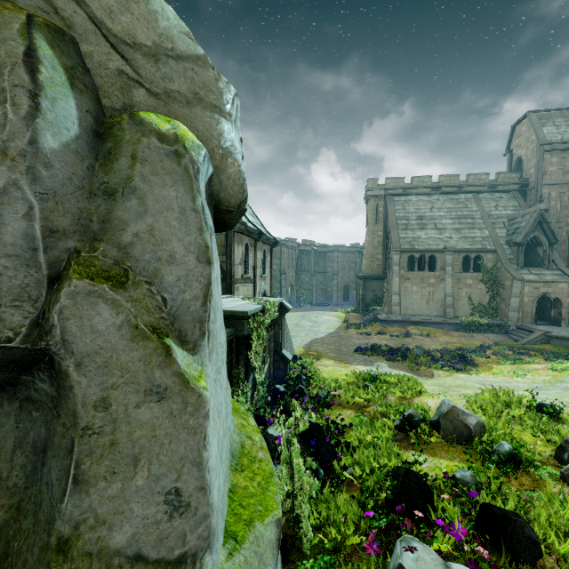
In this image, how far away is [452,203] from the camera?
106ft

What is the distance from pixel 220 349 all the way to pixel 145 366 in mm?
1474

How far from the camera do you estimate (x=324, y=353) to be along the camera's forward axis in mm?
18062

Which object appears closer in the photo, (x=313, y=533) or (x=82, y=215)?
(x=82, y=215)

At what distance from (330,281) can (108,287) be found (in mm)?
48987

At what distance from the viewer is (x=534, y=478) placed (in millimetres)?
5305

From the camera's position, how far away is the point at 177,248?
294cm

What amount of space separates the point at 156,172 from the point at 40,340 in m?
1.87

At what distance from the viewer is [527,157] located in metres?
31.9

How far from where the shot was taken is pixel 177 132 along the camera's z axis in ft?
10.9

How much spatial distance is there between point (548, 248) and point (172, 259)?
109 ft

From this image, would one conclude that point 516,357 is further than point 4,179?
Yes

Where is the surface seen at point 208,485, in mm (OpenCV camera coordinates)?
(-670, 1775, 2508)

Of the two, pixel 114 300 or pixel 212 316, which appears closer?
pixel 114 300

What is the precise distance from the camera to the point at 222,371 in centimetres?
402

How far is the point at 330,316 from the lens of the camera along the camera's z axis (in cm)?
3256

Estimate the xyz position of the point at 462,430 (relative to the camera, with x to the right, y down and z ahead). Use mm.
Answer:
(3960, 3249, 6320)

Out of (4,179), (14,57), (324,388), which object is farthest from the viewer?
(324,388)

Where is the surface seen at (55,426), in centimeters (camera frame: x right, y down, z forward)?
(-190, 118, 236)

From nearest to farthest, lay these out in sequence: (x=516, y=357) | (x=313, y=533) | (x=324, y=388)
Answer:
1. (x=313, y=533)
2. (x=324, y=388)
3. (x=516, y=357)

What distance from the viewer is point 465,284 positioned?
91.9 feet

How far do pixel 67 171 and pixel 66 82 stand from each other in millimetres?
923

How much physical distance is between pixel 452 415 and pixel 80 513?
7020 millimetres
